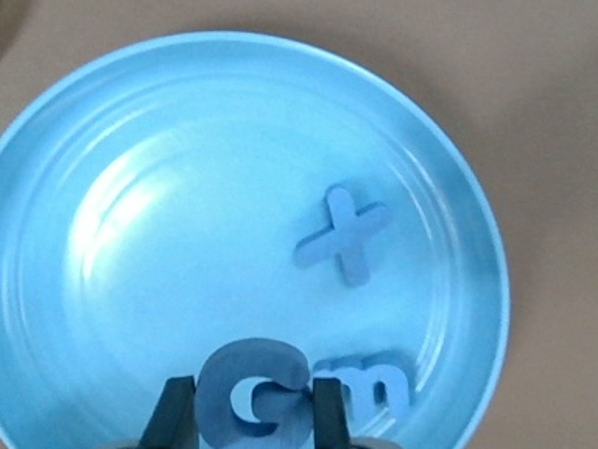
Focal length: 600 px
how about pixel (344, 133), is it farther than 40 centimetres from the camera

No.

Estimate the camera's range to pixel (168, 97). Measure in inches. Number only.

8.1

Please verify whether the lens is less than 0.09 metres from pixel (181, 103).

No.

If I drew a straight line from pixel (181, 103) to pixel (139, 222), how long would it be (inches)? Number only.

1.9

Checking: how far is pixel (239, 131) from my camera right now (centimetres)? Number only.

21.3

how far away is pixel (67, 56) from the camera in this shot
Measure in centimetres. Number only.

22.1

